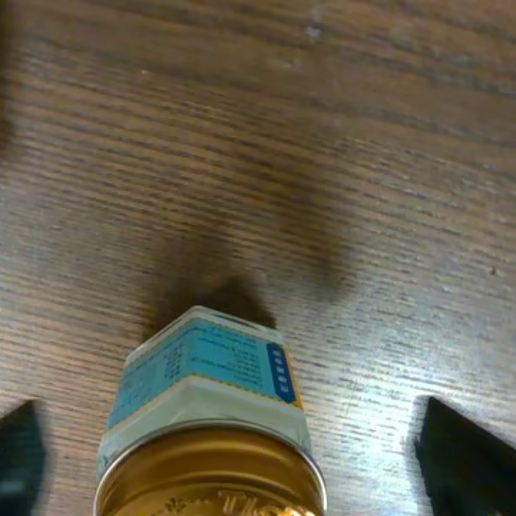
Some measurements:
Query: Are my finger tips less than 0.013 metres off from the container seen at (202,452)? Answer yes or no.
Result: No
